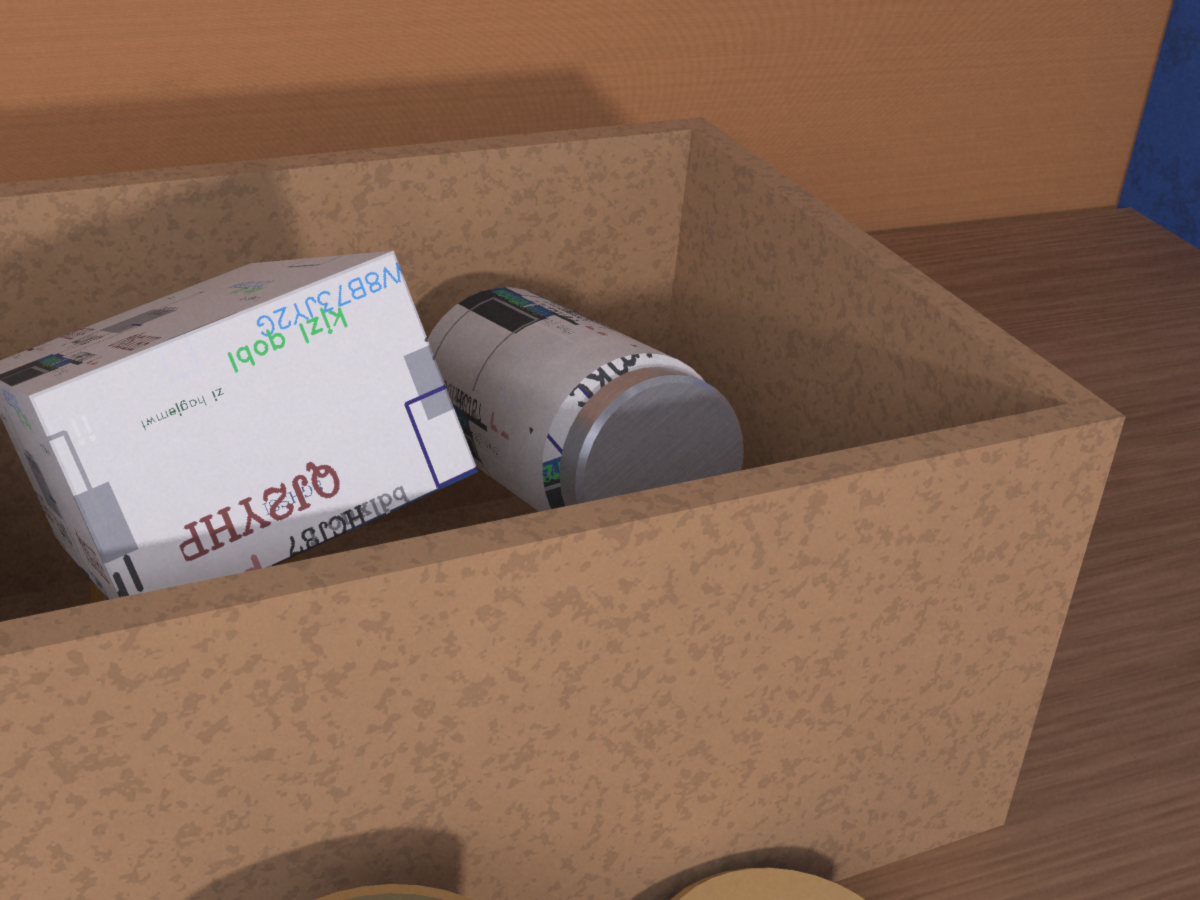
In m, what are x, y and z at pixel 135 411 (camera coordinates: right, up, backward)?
(-0.116, 0.010, -0.403)

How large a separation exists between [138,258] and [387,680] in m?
0.248

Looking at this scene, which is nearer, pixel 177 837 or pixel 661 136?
pixel 177 837

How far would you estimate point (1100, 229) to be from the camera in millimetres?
1059

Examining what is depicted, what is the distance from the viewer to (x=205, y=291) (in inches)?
20.67

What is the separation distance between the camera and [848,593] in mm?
471

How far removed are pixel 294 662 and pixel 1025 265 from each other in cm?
71.7

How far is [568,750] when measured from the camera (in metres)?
0.450

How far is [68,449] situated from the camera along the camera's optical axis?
39.7 cm

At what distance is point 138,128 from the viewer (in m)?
0.811

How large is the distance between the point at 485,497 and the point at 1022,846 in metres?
0.276

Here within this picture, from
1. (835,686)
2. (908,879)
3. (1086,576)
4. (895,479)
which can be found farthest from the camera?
(1086,576)

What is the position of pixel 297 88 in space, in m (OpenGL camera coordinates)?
(-0.157, 0.187, -0.834)

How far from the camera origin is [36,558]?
630mm

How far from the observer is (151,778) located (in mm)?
387

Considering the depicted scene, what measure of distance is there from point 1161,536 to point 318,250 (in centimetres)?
40.8

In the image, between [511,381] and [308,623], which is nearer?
[308,623]
